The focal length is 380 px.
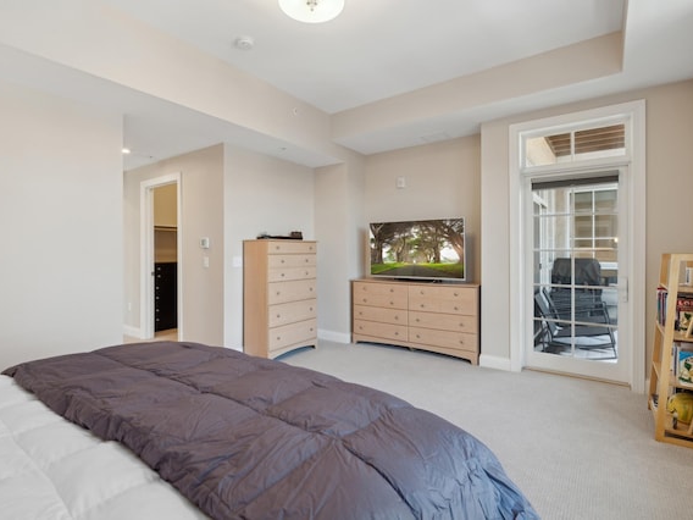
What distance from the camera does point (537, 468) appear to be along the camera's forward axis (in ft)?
6.96

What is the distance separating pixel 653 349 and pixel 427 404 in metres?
1.75

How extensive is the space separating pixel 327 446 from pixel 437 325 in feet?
10.8

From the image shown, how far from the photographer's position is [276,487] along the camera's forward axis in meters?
0.89

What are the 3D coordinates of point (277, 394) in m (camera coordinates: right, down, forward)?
(-0.26, 0.51, 1.42)

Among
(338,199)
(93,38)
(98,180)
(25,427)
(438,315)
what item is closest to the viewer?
(25,427)

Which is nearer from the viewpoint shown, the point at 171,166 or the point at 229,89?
the point at 229,89

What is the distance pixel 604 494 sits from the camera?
1.89 metres

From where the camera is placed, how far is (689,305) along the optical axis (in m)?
2.45

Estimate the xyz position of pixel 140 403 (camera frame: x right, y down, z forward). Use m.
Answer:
(-0.71, 0.50, 1.29)

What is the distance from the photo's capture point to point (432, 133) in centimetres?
427

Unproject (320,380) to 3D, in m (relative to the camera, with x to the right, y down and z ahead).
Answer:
(-0.11, 0.51, 1.59)

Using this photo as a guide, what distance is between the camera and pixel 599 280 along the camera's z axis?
3494 mm

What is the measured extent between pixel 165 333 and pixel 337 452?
4.89 meters

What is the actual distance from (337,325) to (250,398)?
12.0ft

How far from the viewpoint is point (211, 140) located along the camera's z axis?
3.87m

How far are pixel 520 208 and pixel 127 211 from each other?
16.0 feet

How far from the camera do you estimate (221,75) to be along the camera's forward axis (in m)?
3.17

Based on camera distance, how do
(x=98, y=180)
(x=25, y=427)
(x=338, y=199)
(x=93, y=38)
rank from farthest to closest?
(x=338, y=199) → (x=98, y=180) → (x=93, y=38) → (x=25, y=427)

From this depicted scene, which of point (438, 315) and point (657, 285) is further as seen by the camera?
point (438, 315)

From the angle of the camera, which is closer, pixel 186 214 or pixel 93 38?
pixel 93 38

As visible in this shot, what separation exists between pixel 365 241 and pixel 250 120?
2267mm

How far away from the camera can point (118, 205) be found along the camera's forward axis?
3.01 metres
